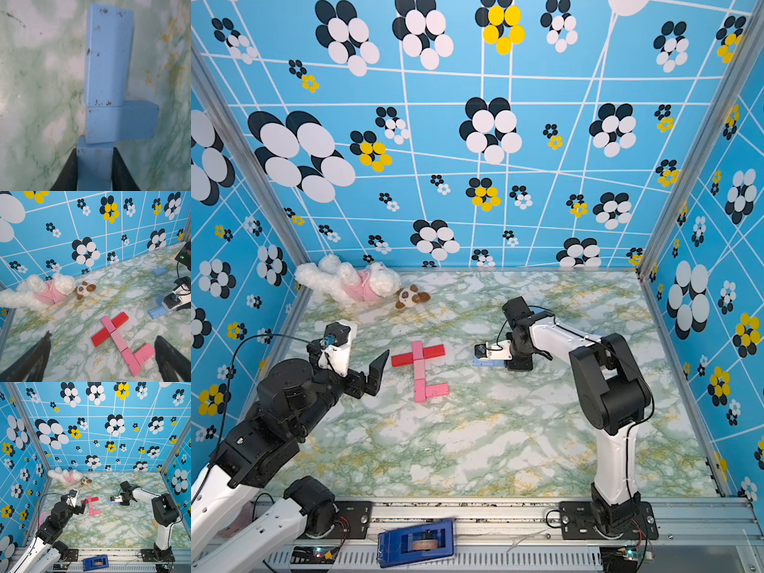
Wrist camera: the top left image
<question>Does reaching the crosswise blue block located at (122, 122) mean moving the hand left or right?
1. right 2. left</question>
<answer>1.</answer>
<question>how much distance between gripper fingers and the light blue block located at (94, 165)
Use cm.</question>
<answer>1.1 centimetres.</answer>
